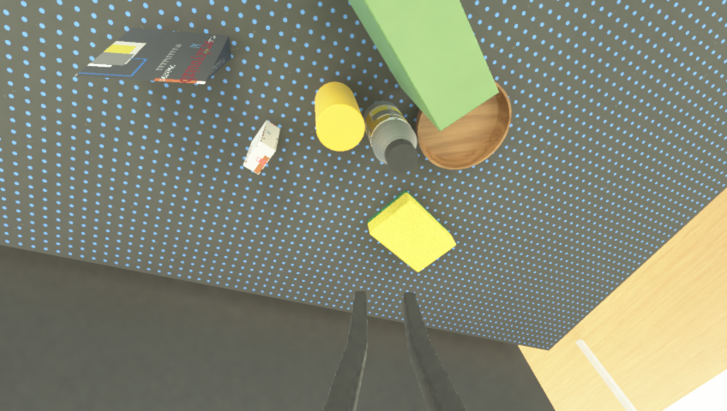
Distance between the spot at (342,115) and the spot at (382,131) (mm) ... 45
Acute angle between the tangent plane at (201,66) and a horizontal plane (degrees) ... 79
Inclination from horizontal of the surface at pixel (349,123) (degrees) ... 0
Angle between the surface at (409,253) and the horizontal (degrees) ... 0
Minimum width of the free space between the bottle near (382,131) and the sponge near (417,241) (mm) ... 84
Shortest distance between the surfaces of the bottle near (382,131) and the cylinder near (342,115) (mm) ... 14
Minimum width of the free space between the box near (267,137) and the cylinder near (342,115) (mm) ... 49
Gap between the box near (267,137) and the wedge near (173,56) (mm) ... 72
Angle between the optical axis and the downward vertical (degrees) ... 34
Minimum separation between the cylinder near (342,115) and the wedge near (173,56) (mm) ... 94
